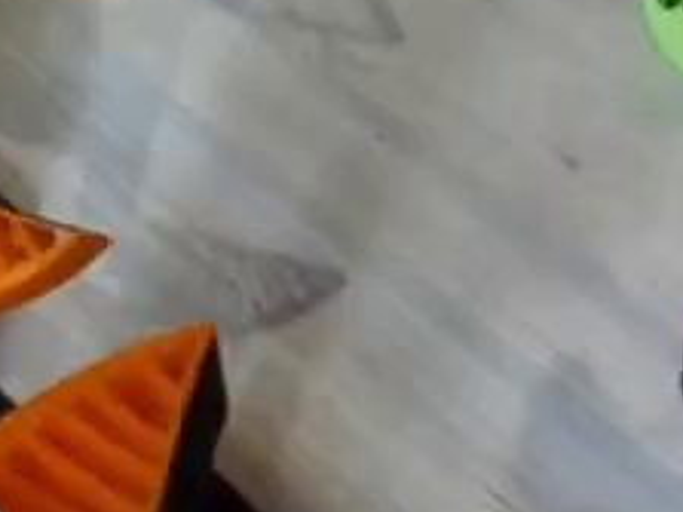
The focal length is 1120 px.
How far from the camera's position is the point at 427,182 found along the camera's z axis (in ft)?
1.505

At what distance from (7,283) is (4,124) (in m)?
0.233

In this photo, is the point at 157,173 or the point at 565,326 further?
the point at 157,173

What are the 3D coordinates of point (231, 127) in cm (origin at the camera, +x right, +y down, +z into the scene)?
(-4.7, -5.5, 49.0)

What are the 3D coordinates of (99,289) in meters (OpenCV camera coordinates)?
(-0.107, 0.015, 0.511)

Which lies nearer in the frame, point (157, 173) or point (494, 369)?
point (494, 369)

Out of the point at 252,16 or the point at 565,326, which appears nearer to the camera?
the point at 565,326

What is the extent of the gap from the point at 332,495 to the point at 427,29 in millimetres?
197

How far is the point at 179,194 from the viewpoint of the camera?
19.60 inches

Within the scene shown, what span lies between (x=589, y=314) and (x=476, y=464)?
77 millimetres

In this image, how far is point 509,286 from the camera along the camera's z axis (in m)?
0.446

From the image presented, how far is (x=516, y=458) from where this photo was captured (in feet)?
1.454

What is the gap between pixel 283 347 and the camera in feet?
1.573

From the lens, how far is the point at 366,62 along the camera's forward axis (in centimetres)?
46.9

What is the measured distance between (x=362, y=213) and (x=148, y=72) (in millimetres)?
118

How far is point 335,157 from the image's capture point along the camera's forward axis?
0.473 m

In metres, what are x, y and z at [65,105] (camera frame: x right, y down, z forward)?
(-0.123, -0.067, 0.518)

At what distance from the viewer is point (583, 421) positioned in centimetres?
43.4

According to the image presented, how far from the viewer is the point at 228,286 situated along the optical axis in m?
0.489

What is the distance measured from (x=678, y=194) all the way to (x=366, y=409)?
15.4cm

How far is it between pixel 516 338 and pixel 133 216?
0.180m
